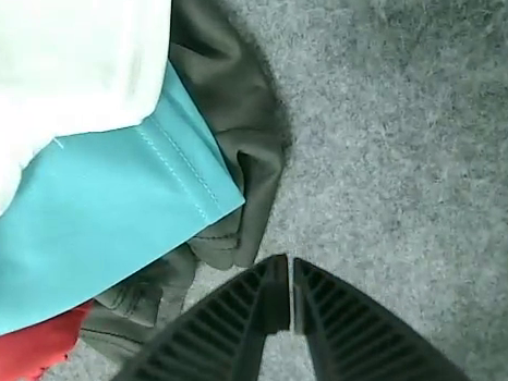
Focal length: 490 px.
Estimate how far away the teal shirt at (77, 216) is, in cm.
17.2
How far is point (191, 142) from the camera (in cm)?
18.7
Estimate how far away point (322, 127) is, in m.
0.228
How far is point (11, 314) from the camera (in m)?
0.170
